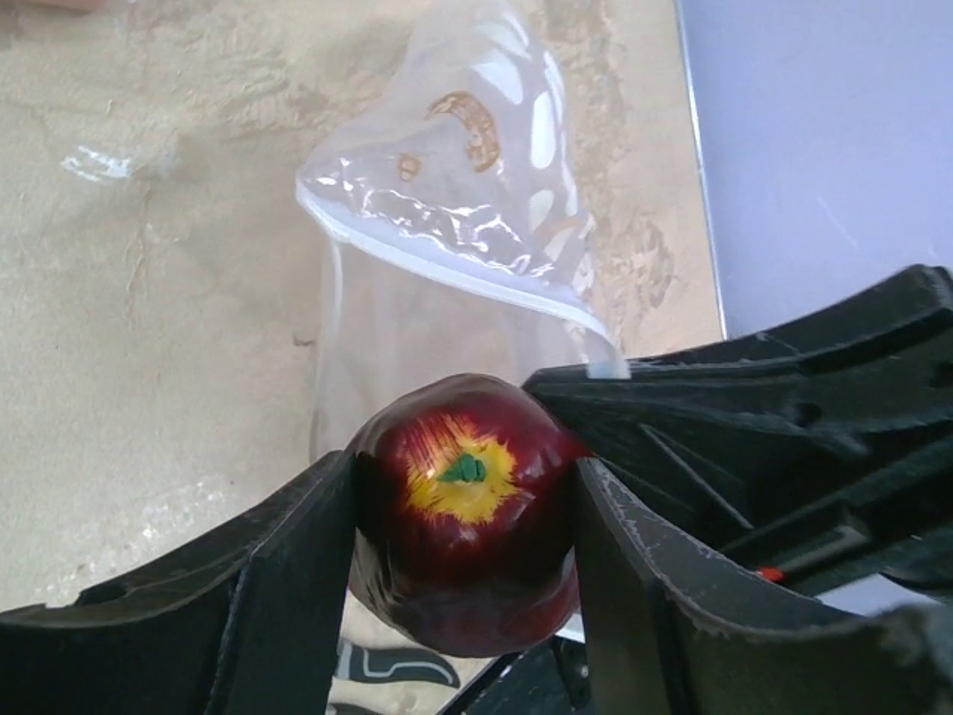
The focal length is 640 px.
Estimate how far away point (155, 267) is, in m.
0.277
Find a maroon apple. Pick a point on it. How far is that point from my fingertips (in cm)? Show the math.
Where the fingertips would meet: pixel (466, 466), depth ≈ 14.8 cm
Maroon apple: pixel (465, 455), depth ≈ 13.6 cm
Ahead = object depth - fingertip depth = 13.6 - 14.8 = -1.2 cm
Right of the fingertips ≈ 0.0 cm
Down from the fingertips ≈ -0.5 cm
Distance = sqrt(ahead^2 + right^2 + down^2) = sqrt((-1.2)^2 + 0.0^2 + (-0.5)^2) = 1.3 cm
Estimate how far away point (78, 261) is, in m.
0.256
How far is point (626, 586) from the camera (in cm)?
9.1
